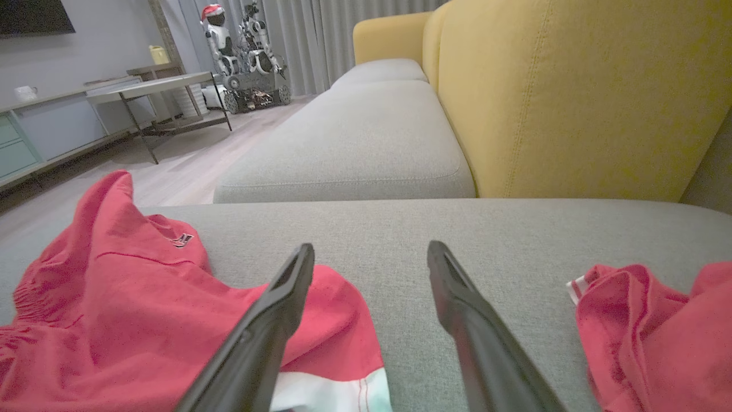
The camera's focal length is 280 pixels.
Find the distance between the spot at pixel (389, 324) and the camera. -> Around 20.9 cm.
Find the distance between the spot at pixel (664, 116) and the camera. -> Around 35.8 cm.
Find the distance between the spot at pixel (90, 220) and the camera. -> Around 24.9 cm.
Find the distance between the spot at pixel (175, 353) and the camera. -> Around 16.7 cm.
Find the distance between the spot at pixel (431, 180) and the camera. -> Around 53.0 cm.
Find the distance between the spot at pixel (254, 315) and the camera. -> Around 7.5 cm.
